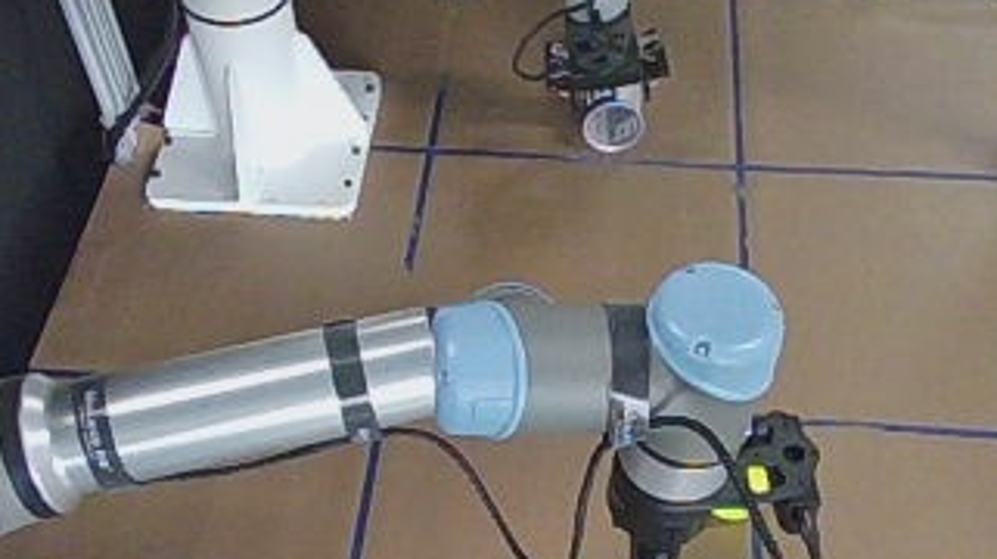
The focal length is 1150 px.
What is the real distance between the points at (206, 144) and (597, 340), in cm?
99.5
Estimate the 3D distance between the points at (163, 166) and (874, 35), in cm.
99.0
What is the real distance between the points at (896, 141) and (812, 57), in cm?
18.9
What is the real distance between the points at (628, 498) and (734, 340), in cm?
17.4
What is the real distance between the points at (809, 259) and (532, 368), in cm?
83.9
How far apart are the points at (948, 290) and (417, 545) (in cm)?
69.3
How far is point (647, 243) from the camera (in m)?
1.387
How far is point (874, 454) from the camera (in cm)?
121.0
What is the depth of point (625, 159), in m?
1.469
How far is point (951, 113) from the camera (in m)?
1.522
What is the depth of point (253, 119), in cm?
136.4
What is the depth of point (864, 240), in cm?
138.9
